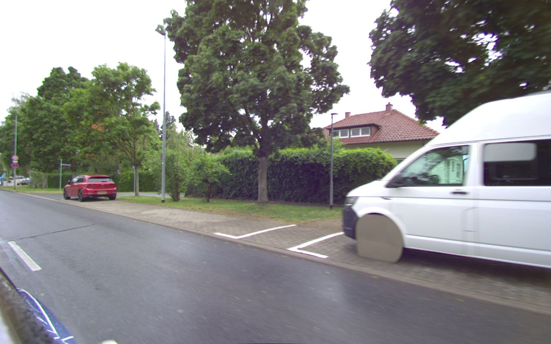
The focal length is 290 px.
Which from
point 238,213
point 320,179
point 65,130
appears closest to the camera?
point 238,213

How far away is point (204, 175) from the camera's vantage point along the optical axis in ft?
50.1

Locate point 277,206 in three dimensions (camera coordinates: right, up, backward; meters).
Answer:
(0.31, -1.60, -13.29)

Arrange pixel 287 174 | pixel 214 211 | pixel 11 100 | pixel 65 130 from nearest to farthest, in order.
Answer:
pixel 214 211
pixel 287 174
pixel 65 130
pixel 11 100

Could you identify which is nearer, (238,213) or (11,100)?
(238,213)

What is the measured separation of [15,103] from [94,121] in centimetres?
4608

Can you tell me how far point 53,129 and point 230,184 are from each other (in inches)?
781

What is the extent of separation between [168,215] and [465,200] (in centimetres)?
878

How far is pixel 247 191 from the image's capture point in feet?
59.6

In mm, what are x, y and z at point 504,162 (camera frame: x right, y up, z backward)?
(3067, 114, -3771)

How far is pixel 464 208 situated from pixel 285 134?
5.82 m

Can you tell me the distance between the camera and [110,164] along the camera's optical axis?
35.3 metres

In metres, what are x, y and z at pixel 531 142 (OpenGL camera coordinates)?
(3.29, 0.35, -3.63)

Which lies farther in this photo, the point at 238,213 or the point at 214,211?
the point at 214,211

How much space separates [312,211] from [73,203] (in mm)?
11974

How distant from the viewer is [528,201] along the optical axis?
3.50 meters

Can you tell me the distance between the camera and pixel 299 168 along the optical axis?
15333mm

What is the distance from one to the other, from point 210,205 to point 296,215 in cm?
490

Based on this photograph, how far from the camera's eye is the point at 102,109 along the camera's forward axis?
1851 centimetres

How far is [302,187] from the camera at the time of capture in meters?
15.6

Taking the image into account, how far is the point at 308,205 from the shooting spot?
14.2 metres

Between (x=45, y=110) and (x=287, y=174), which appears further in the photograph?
(x=45, y=110)

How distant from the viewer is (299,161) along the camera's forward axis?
1518cm
